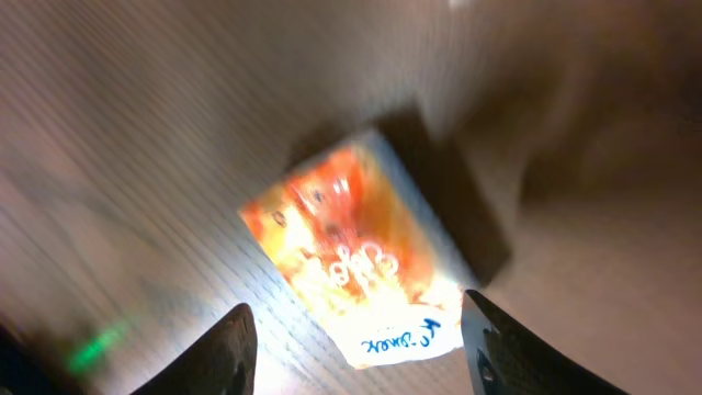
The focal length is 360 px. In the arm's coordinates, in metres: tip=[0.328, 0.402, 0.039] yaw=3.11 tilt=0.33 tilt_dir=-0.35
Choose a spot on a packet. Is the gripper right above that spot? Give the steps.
Packet: pixel (352, 237)
Where the gripper would land: (366, 287)
Gap right in the picture: about -0.005 m
Gap up in the picture: about 0.017 m
Picture right, in the arm's axes = (cos(yaw), sin(yaw)) = (cos(3.11), sin(3.11)) = (-1.000, 0.032)
Picture up, in the arm's axes = (-sin(yaw), cos(yaw)) = (-0.032, -1.000)
Move = gap right * picture right + gap up * picture up = -0.005 * (-1.000, 0.032) + 0.017 * (-0.032, -1.000) = (0.004, -0.017) m
Target = tip + move = (0.328, 0.402) + (0.004, -0.017) = (0.332, 0.385) m
Distance to move = sqrt(0.004^2 + (-0.017)^2) = 0.017 m
Lined up (within 0.02 m)? 0.017 < 0.02, so yes
